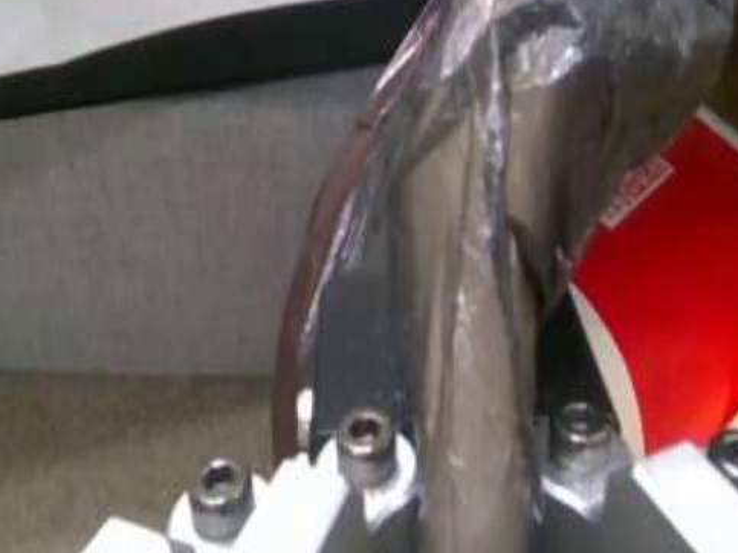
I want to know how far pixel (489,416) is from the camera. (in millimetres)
Pixel (489,416) sits about 96 millimetres away.
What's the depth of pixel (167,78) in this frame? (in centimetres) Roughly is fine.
It's roughly 35 centimetres from the lens.
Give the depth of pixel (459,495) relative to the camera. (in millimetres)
94 millimetres.
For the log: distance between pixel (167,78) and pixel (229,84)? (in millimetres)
About 30 millimetres apart.
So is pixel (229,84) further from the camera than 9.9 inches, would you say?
yes
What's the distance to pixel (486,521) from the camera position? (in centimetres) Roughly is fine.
9 centimetres from the camera.
